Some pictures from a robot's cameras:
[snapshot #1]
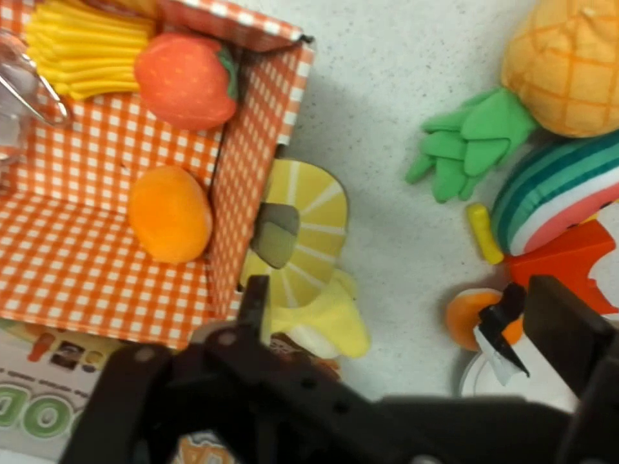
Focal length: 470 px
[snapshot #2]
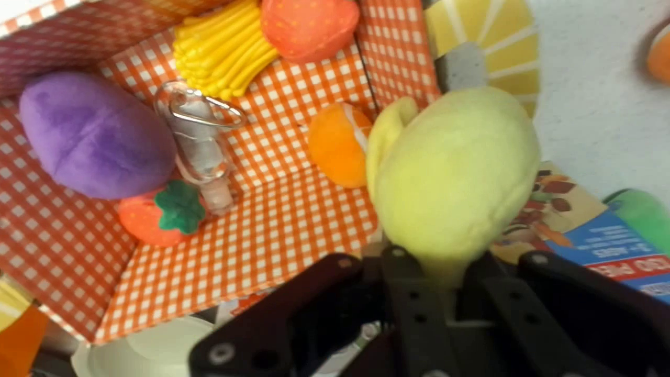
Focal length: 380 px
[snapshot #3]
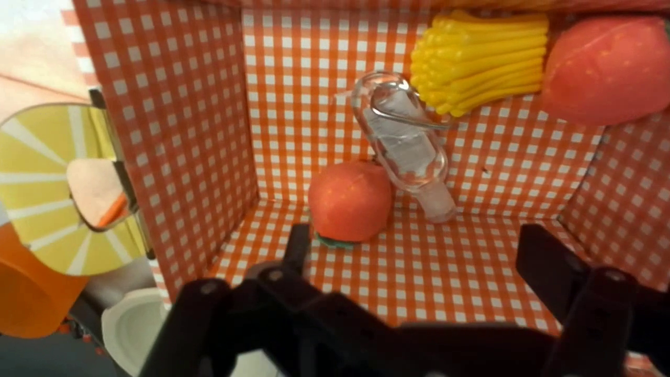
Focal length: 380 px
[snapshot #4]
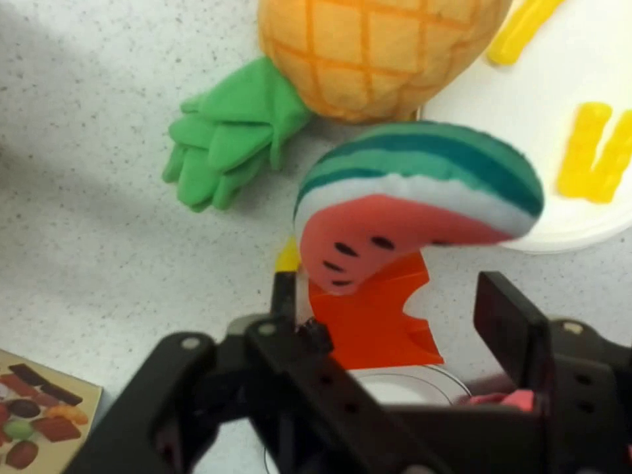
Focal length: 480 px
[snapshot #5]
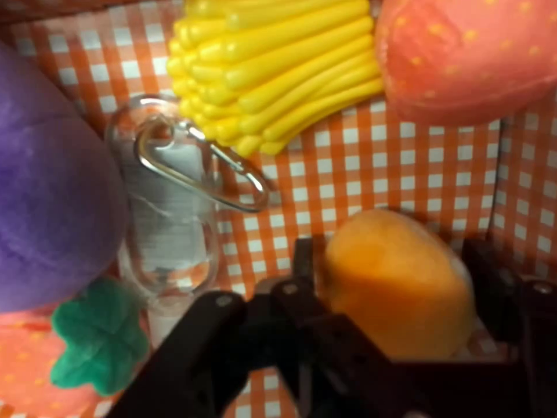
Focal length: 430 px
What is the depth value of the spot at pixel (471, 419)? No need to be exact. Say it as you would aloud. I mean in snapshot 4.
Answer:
nine centimetres
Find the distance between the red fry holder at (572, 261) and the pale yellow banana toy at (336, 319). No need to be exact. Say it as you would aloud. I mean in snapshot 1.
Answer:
eighteen centimetres
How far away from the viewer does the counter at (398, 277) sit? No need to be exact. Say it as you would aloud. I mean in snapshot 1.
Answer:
thirty-eight centimetres
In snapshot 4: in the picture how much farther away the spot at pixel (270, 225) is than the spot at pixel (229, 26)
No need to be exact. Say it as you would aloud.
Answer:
five centimetres
